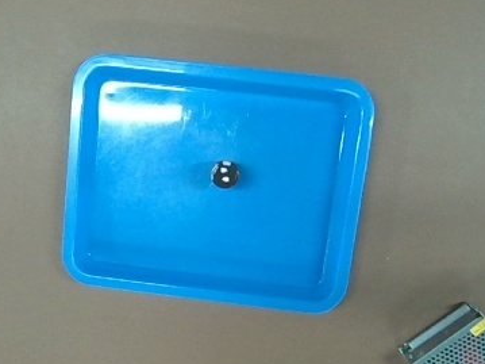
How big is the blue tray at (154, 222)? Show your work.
True size ≈ 33.4 cm
Opposite edges: (67, 168), (359, 198)
Size in pixels = √((359 - 67)² + (198 - 168)²) = 294 px
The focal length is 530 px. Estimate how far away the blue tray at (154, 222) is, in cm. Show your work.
Depth = focal length × true size / size in pixels = 530 × 33.4 / 294 = 60.2 cm
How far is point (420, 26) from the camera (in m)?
0.579
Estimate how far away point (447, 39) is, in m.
0.579
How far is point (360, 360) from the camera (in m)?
0.647
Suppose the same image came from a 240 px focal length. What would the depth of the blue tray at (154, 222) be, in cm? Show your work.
Depth = focal length × true size / size in pixels = 240 × 33.4 / 294 = 27.3 cm
